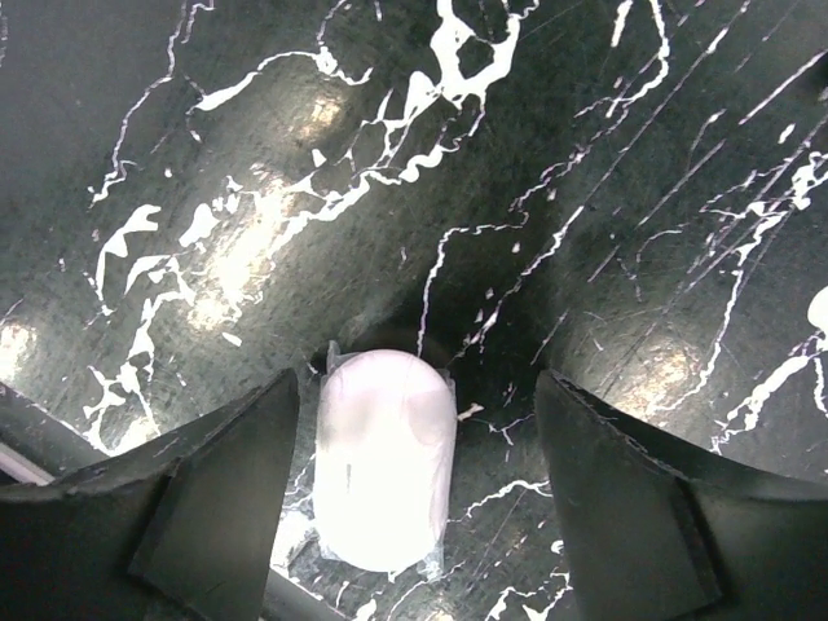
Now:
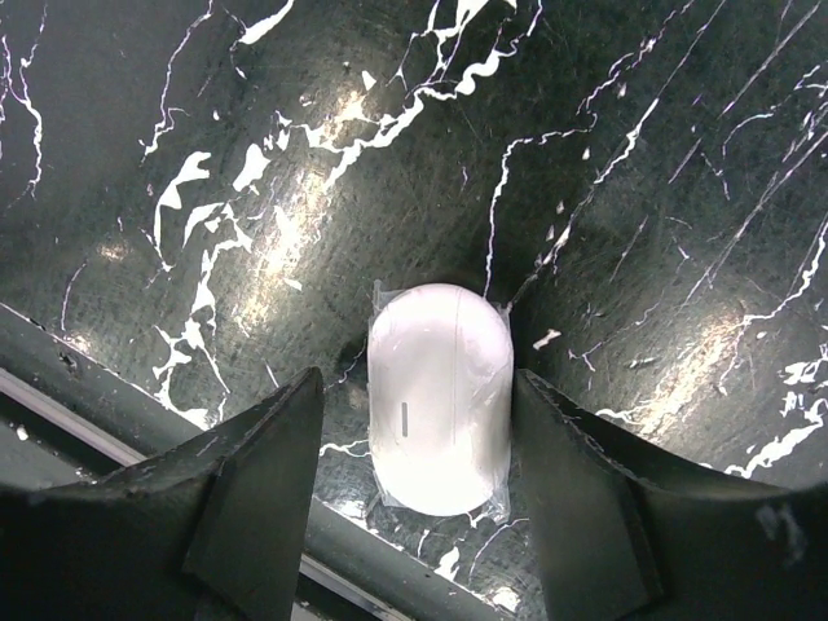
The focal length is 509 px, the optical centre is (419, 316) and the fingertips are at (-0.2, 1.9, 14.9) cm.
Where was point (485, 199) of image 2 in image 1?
[421, 279]
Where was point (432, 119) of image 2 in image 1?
[376, 201]
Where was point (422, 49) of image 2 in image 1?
[371, 136]
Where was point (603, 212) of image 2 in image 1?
[529, 302]
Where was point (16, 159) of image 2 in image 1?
out of view
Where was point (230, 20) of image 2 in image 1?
[189, 86]
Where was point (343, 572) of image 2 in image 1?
[265, 614]
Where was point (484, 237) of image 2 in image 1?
[417, 313]
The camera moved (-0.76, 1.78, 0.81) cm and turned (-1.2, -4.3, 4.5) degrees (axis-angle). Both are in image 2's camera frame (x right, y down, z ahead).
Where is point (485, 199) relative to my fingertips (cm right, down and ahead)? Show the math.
Match in image 1: (421, 279)
Lens distortion: small
Corrected for the turn = (421, 279) rotated by (1.2, 4.3, -4.5) degrees = (456, 267)
Shift in y = 267 - 199 = 68 px
Pixels from centre = 267 - 316 = -49 px
Depth = (focal length * move down - pixels from centre * move ahead) / shift = (509 * 1.78 - (-49) * 0.81) / 68 = (906.02 - (-39.69)) / 68 = 945.71 / 68 = 13.9 cm
Right of the camera = (x - centre x) * depth / focal length = (485 - 419) * 13.9 / 509 = 1.8 cm
Down from the camera = (y - centre y) * depth / focal length = (199 - 316) * 13.9 / 509 = -3.2 cm
Offset = (right, down, depth) - fingertips = (1.8, -3.2, 13.9) - (-0.2, 1.9, 14.9) = (2.0, -5.1, -1.0) cm
Would closing now pinch that exact spot? no
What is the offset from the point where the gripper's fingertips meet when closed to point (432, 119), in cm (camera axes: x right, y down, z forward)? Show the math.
Match in image 1: (376, 201)
Lens distortion: small
Corrected for the turn = (376, 201) rotated by (1.2, 4.3, -4.5) degrees = (405, 192)
Shift in y = 192 - 119 = 73 px
Pixels from centre = 192 - 316 = -124 px
Depth = (focal length * move down - pixels from centre * move ahead) / shift = (509 * 1.78 - (-124) * 0.81) / 73 = (906.02 - (-100.44)) / 73 = 1006.46 / 73 = 13.8 cm
Right of the camera = (x - centre x) * depth / focal length = (432 - 419) * 13.8 / 509 = 0.4 cm
Down from the camera = (y - centre y) * depth / focal length = (119 - 316) * 13.8 / 509 = -5.3 cm
Offset = (right, down, depth) - fingertips = (0.4, -5.3, 13.8) - (-0.2, 1.9, 14.9) = (0.6, -7.2, -1.1) cm
Would closing now pinch that exact spot? no
